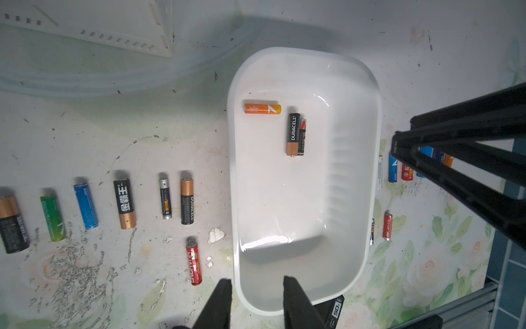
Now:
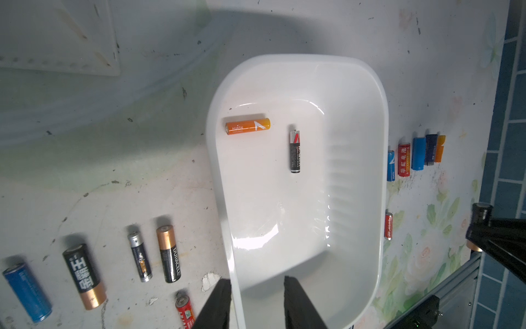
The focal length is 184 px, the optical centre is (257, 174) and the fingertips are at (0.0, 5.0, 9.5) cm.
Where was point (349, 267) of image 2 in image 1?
[341, 249]
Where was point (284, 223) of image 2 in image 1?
[285, 198]
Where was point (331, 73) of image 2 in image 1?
[335, 69]
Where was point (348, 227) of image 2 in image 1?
[342, 214]
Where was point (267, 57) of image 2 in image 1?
[278, 49]
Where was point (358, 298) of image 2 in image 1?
[344, 275]
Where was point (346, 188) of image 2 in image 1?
[344, 178]
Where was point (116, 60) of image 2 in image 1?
[171, 46]
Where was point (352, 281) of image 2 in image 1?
[341, 262]
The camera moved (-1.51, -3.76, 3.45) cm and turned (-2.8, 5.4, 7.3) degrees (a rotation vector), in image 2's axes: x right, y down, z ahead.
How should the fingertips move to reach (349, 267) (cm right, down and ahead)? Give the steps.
Same point in image 1: (341, 249)
Lens distortion: small
Without the rotation = (341, 249) rotated by (2.8, -5.4, -7.3) degrees = (327, 227)
Disparity in y = 227 - 267 = -40 px
Pixels from centre = 227 - 174 = 53 px
Depth = (focal length · move down - pixels from centre · move ahead) / disparity = (184 · (-3.76) - 53 · 3.45) / (-40) = (-691.84 - 182.85) / (-40) = -874.69 / (-40) = 21.9 cm
Right of the camera ≈ 11.0 cm
Down from the camera ≈ 10.3 cm
From the fingertips = (right, down, depth) - fingertips = (11.0, 10.3, 21.9) - (0.0, 5.0, 9.5) = (11.0, 5.3, 12.4) cm
If I closed now, would that point be between the fingertips? no
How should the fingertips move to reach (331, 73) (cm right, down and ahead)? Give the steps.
Same point in image 1: (335, 69)
Lens distortion: small
Without the rotation = (335, 69) rotated by (2.8, -5.4, -7.3) degrees = (303, 52)
Disparity in x = 303 - 331 = -28 px
Pixels from centre = 303 - 257 = 46 px
Depth = (focal length · move right - pixels from centre · move ahead) / disparity = (184 · (-1.51) - 46 · 3.45) / (-28) = (-277.84 - 158.7) / (-28) = -436.54 / (-28) = 15.6 cm
Right of the camera ≈ 6.3 cm
Down from the camera ≈ -8.1 cm
From the fingertips = (right, down, depth) - fingertips = (6.3, -8.1, 15.6) - (0.0, 5.0, 9.5) = (6.3, -13.1, 6.1) cm
If I closed now, would that point be between the fingertips? no
